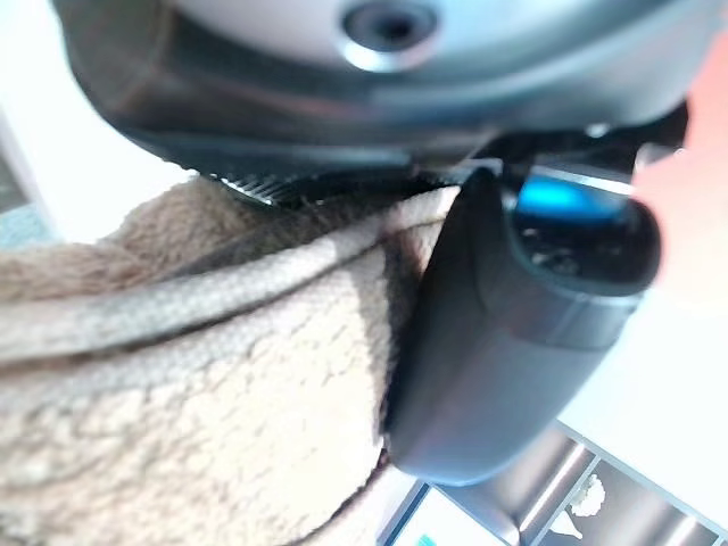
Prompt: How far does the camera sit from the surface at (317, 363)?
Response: Its depth is about 6.7cm.

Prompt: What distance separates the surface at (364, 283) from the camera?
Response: Looks like 6.9cm.

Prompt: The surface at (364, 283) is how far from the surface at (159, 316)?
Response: About 3.5cm.

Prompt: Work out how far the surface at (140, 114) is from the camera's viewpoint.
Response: About 4.8cm.

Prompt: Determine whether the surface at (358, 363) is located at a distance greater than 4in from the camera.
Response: nope

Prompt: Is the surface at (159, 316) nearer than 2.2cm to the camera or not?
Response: nope

